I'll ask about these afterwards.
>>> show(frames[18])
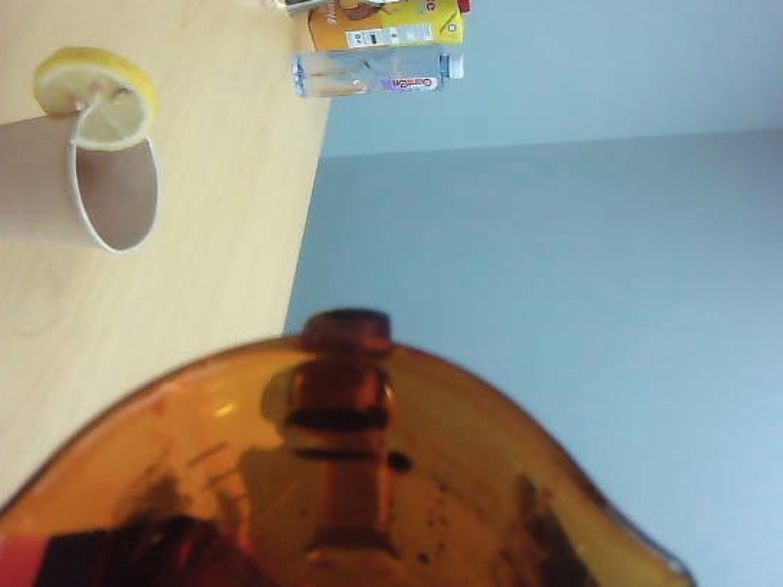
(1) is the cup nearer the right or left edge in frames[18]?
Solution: left
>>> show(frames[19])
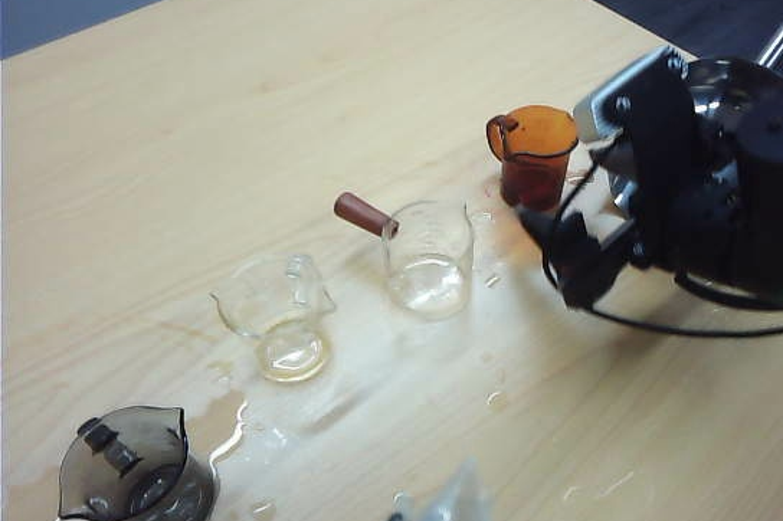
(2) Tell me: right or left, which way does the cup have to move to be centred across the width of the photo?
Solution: left
